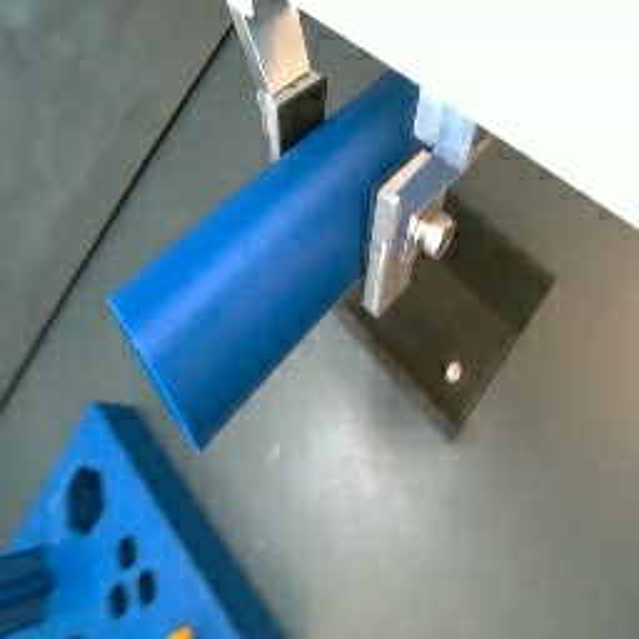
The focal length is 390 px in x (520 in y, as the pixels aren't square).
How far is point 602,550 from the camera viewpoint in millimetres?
250

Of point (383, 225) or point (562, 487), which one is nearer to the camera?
point (383, 225)

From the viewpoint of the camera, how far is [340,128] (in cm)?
13.4

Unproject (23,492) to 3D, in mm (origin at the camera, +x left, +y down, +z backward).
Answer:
(302, 134, -406)

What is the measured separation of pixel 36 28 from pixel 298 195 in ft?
1.290

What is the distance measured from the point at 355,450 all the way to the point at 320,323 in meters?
0.084

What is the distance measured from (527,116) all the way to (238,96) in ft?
1.269

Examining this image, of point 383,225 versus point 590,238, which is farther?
point 590,238

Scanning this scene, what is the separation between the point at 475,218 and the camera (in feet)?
0.896

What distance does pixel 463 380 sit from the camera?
28.6 cm

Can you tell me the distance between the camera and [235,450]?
340 millimetres

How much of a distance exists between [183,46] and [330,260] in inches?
14.74

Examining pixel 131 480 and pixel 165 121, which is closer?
pixel 131 480

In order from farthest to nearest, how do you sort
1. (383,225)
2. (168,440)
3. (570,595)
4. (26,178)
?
1. (26,178)
2. (168,440)
3. (570,595)
4. (383,225)

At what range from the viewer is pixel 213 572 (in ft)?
0.956

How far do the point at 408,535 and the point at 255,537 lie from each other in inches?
4.86

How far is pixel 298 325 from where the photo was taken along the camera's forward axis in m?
0.120

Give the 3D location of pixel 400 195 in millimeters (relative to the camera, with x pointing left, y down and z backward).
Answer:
(-25, -27, -112)

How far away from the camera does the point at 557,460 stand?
0.265 metres

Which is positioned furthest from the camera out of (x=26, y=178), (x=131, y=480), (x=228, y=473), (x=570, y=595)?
(x=26, y=178)

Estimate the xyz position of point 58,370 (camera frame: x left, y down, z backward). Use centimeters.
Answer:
(27.4, 3.9, -41.9)

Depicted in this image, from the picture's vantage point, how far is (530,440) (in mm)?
272

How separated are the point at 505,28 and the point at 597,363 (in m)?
0.270
